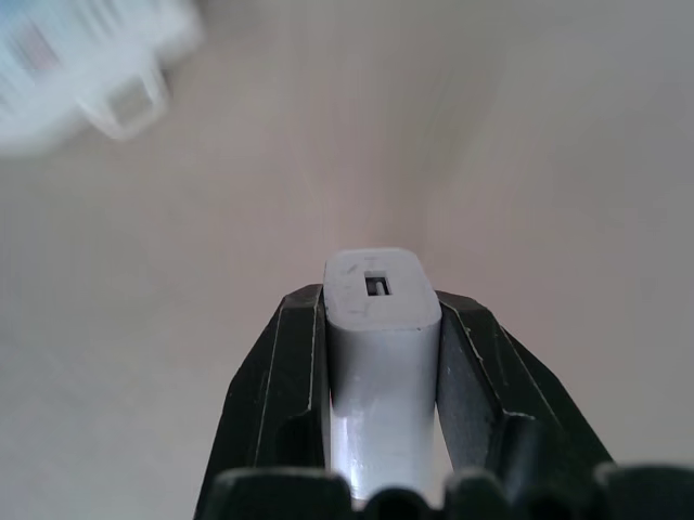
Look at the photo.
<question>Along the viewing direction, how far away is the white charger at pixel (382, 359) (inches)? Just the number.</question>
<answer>3.2</answer>
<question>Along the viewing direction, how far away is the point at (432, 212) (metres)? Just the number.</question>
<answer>0.136</answer>
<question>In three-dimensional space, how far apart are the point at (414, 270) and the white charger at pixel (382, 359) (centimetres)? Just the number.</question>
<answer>2.3</answer>
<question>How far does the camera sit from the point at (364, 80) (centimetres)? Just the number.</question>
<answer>12.5</answer>
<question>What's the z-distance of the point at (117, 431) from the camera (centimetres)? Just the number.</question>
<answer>15.3</answer>
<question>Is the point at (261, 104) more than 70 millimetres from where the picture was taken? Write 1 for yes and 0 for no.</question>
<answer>1</answer>
